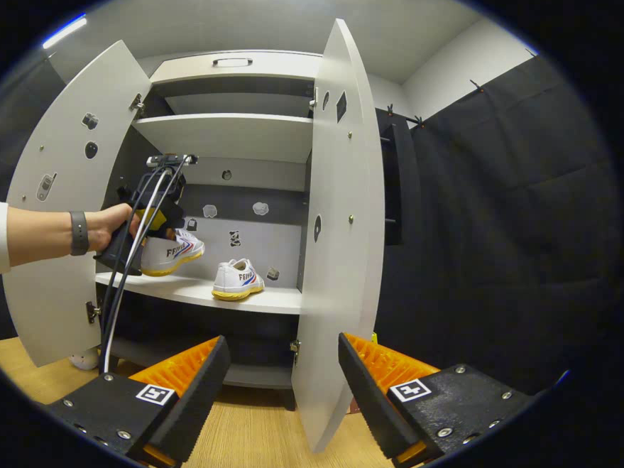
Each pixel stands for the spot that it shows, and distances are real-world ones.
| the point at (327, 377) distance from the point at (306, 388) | 10.4 centimeters |
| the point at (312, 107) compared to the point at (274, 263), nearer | the point at (312, 107) |
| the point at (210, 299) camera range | 38.9 centimeters |
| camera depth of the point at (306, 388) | 24.8 centimeters |
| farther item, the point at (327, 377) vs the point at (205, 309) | the point at (205, 309) |
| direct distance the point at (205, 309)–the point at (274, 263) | 26.3 centimeters |
